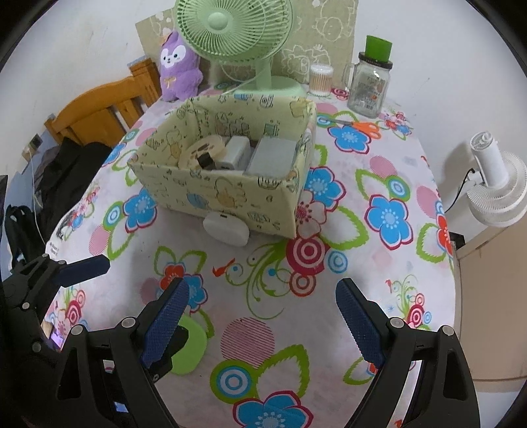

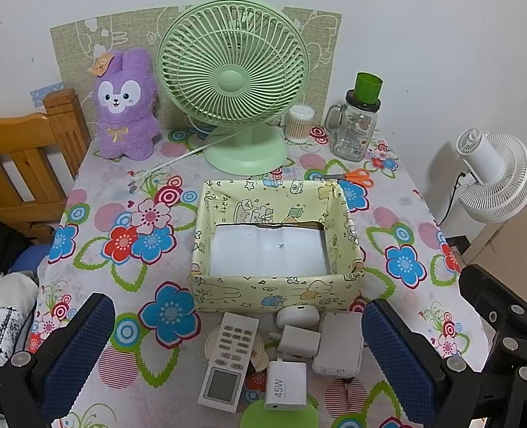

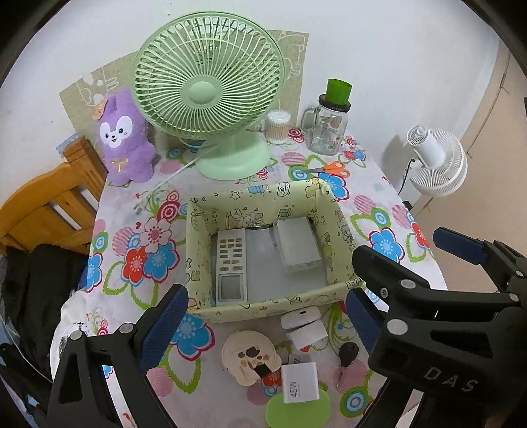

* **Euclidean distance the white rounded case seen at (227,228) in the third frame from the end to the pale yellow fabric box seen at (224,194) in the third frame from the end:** 4 cm.
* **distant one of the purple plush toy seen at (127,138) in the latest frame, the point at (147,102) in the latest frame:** The purple plush toy seen at (127,138) in the latest frame.
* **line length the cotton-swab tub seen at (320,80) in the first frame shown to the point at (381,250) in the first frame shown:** 39 cm.
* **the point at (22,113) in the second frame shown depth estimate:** 50 cm.
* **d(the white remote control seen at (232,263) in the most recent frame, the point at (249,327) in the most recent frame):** 10 cm.
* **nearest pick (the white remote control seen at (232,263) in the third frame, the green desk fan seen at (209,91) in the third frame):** The green desk fan.
